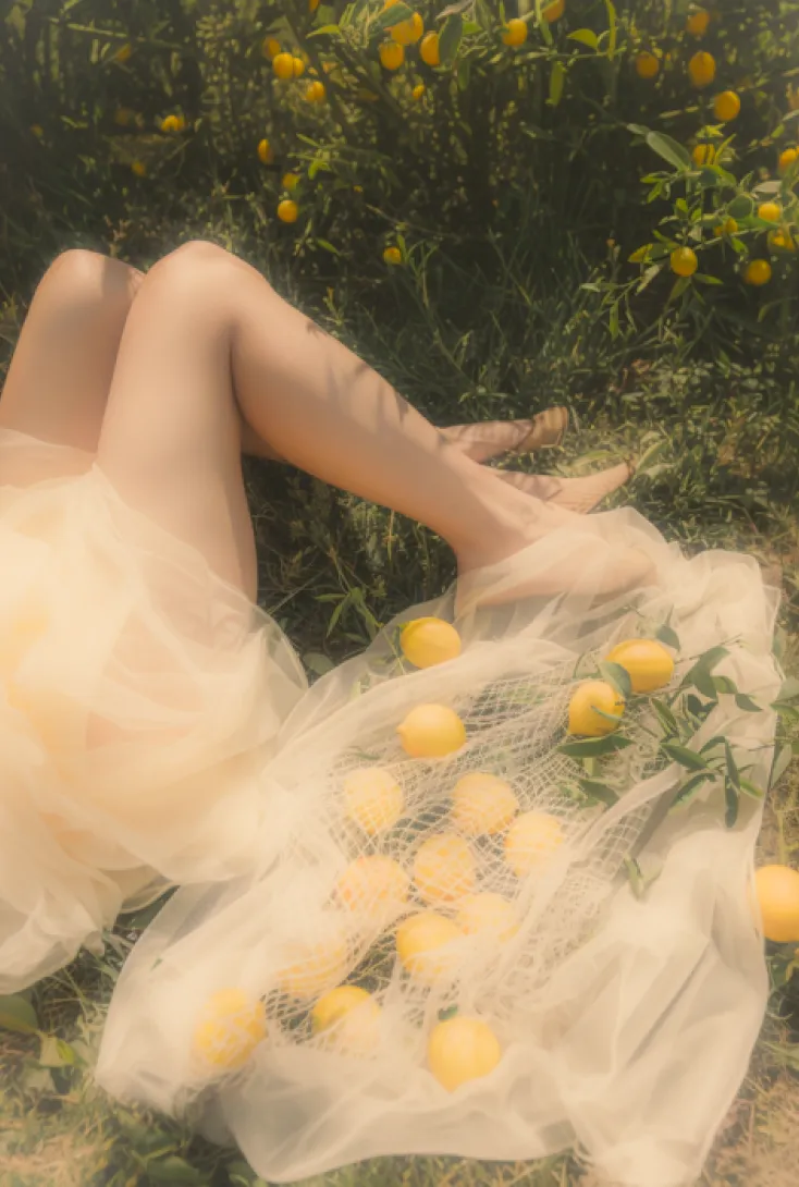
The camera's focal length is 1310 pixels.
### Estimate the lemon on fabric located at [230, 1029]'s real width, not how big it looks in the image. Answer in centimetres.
about 5.8 centimetres

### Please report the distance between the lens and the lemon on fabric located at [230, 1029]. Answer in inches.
about 46.3 inches

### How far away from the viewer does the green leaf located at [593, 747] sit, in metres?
about 1.272 metres

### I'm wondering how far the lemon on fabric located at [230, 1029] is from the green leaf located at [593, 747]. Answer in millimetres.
about 430 millimetres

